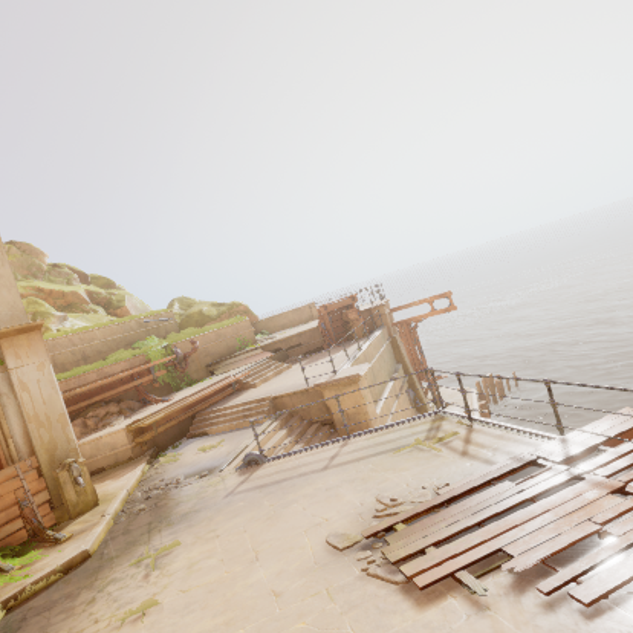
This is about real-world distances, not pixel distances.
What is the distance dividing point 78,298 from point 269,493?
2268 centimetres

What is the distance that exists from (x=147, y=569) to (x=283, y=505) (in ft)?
7.88

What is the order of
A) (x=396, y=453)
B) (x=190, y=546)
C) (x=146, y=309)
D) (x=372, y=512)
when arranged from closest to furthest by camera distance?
(x=372, y=512) < (x=190, y=546) < (x=396, y=453) < (x=146, y=309)

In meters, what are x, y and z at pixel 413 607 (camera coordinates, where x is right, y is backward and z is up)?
(0.96, -5.06, -2.96)

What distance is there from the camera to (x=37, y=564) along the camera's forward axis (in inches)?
334

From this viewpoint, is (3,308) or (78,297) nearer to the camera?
(3,308)

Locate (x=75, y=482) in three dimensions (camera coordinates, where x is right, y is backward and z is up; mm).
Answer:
(-5461, -10597, -3755)

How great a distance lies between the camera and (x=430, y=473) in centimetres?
810

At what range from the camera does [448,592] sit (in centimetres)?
515

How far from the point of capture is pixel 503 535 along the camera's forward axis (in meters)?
5.66

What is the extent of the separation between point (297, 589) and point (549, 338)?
4894cm

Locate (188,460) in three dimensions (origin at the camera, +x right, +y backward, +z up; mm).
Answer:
(-3606, -13360, -4043)

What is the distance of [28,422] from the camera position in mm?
10381

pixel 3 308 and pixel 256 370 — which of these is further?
pixel 256 370

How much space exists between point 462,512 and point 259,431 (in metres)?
8.66

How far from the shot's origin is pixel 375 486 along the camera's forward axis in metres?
8.17

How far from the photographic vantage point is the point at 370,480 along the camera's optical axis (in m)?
8.46

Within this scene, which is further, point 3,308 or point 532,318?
point 532,318

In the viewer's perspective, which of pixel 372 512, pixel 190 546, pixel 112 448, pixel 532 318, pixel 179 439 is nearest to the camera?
pixel 372 512

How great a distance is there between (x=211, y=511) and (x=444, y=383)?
37856 millimetres

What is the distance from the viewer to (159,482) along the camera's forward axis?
12.1 meters

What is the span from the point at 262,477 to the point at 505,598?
241 inches

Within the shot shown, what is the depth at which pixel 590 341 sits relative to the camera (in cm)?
4376
